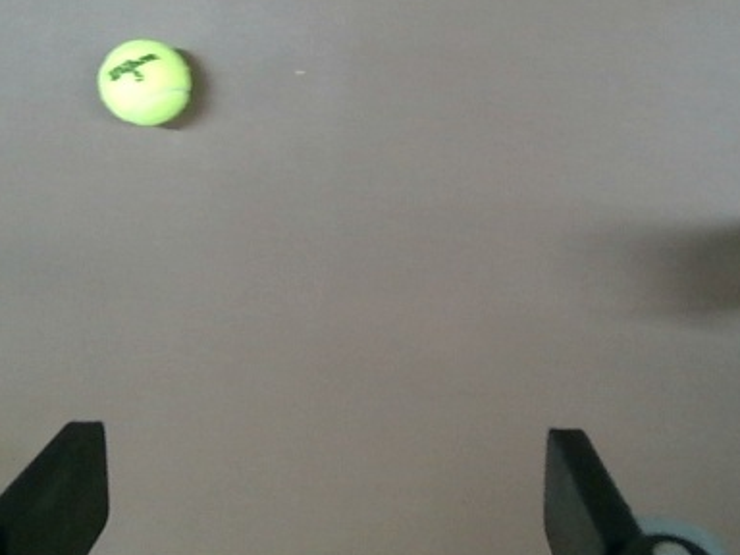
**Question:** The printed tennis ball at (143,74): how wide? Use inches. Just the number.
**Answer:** 2.8

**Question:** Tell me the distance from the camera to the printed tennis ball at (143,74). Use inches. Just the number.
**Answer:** 22.9

